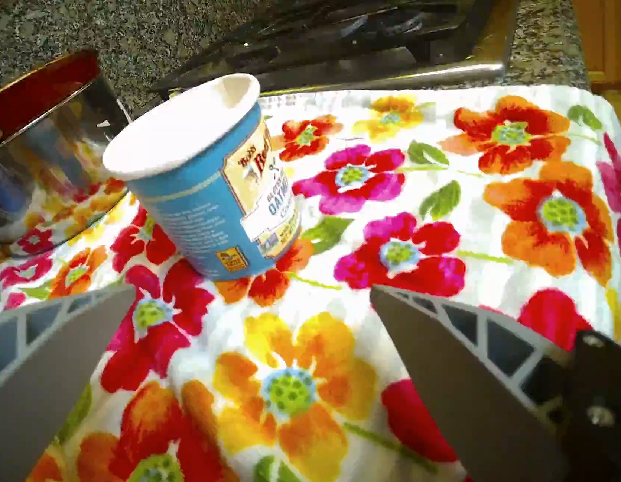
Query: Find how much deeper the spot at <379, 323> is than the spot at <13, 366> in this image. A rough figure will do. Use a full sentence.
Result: Compared with the spot at <13, 366>, the spot at <379, 323> is farther from the lens by 0.09 m.
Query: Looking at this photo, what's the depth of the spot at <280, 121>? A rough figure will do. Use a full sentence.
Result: The camera sees the spot at <280, 121> at a depth of 0.31 m.
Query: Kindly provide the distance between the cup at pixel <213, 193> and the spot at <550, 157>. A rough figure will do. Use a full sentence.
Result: The actual distance between the cup at pixel <213, 193> and the spot at <550, 157> is close to 0.17 m.
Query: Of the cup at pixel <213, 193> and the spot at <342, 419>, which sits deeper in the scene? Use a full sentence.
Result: Measured from the camera, the farther of the cup at pixel <213, 193> and the spot at <342, 419> is the cup at pixel <213, 193>.
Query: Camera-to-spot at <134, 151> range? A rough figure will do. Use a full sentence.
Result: The z-distance from the camera to the spot at <134, 151> is 0.17 m.
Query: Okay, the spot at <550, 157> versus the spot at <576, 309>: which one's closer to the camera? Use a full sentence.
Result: Depth-wise, of the spot at <550, 157> and the spot at <576, 309>, the nearer is the spot at <576, 309>.
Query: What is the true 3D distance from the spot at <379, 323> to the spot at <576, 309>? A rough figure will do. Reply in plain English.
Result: Straight-line distance, the spot at <379, 323> to the spot at <576, 309>: 0.07 m.
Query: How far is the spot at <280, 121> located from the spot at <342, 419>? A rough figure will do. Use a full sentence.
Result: The vector from the spot at <280, 121> to the spot at <342, 419> has a length of 0.25 m.
